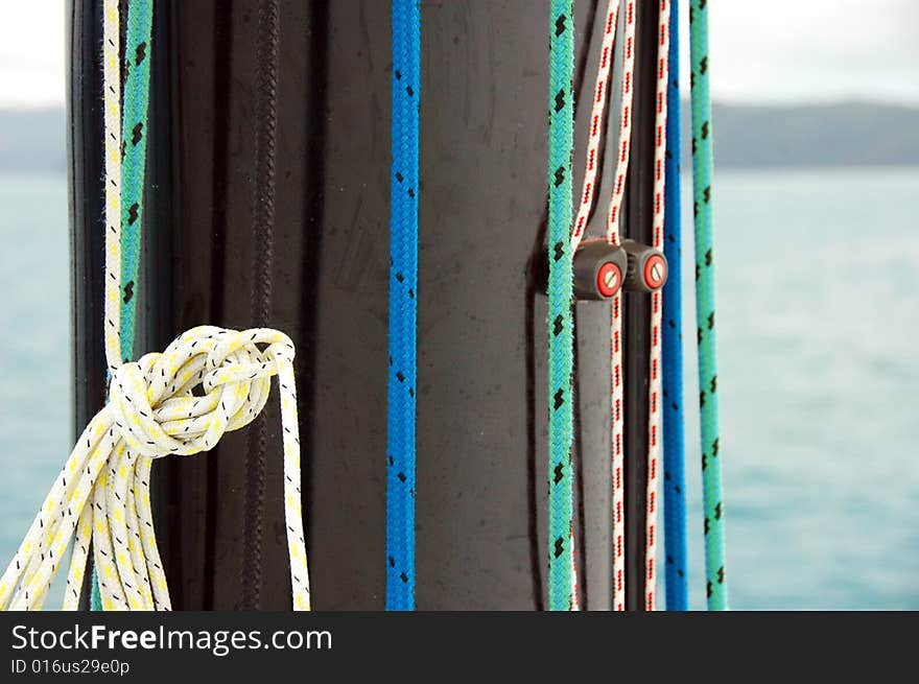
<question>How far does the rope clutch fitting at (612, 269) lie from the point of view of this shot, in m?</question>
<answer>0.883 m from the camera.</answer>
